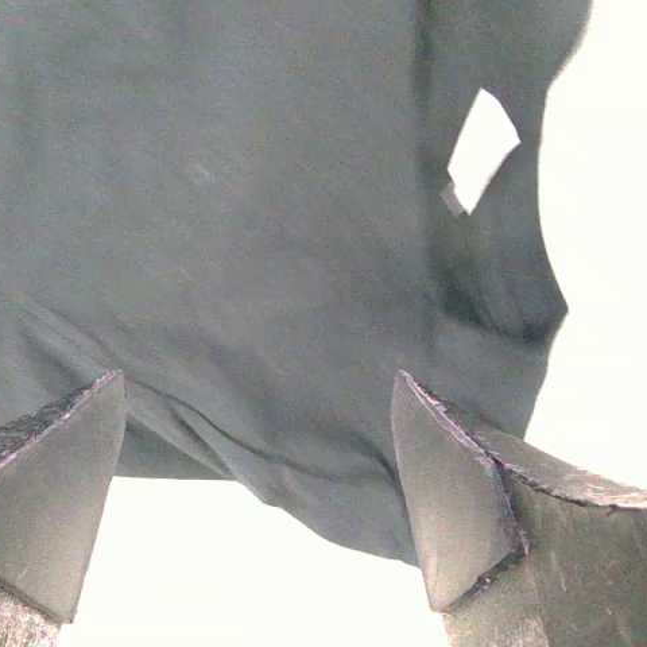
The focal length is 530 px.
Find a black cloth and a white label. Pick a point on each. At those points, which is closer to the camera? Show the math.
Black cloth: at (181, 194), depth: about 21.8 cm
White label: at (487, 140), depth: about 19.1 cm
Depths: 19.1 < 21.8
Closer to the camera: white label
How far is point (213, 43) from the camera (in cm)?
19.9
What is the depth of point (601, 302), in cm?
20.8
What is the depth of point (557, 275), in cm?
20.7
